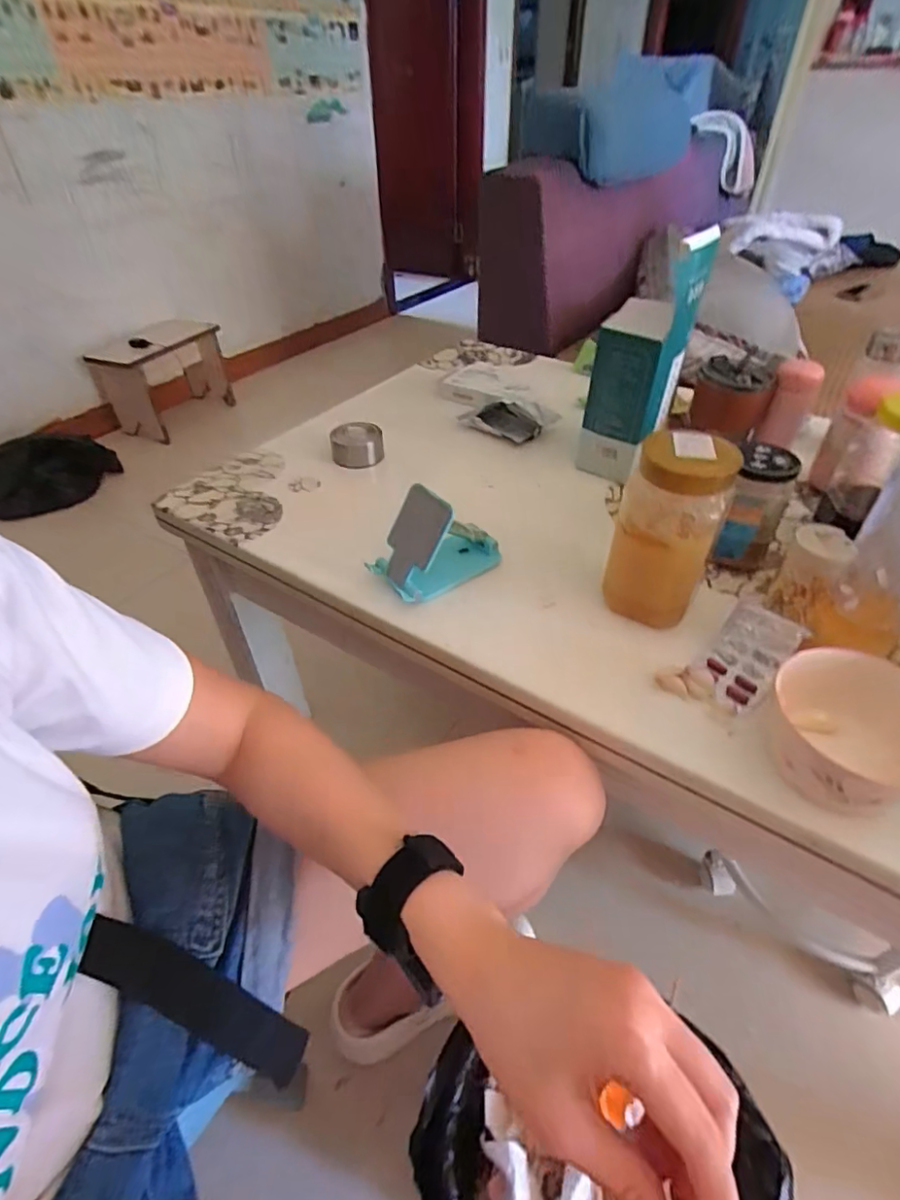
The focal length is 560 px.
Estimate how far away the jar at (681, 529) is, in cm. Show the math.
Edge pixels: (700, 432), (634, 622)
True size ~ 17.0 cm
Size in pixels = sqrt((700 - 634)**2 + (622 - 432)**2) = 201 px
Depth = focal length * true size / size in pixels = 560 * 17.0 / 201 = 47.4 cm
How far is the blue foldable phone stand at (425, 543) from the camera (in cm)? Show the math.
Edge pixels: (407, 494), (498, 564)
True size ~ 11.1 cm
Size in pixels = sqrt((498 - 407)**2 + (564 - 494)**2) = 115 px
Depth = focal length * true size / size in pixels = 560 * 11.1 / 115 = 54.1 cm
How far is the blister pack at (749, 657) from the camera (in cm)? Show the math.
Edge pixels: (779, 614), (716, 705)
True size ~ 9.1 cm
Size in pixels = sqrt((779 - 716)**2 + (705 - 614)**2) = 111 px
Depth = focal length * true size / size in pixels = 560 * 9.1 / 111 = 45.9 cm
